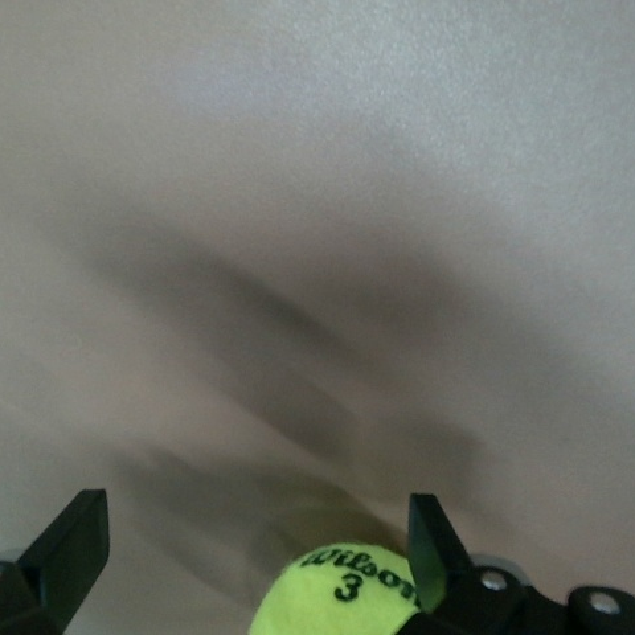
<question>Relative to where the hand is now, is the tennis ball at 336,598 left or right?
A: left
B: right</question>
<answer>B: right</answer>
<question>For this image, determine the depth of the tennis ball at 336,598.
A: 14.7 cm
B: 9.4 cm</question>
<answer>A: 14.7 cm</answer>
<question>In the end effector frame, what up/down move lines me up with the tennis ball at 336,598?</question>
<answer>1.9 cm down.</answer>
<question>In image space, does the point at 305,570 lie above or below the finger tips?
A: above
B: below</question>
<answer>B: below</answer>
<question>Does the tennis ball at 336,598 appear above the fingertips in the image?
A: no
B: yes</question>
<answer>A: no</answer>
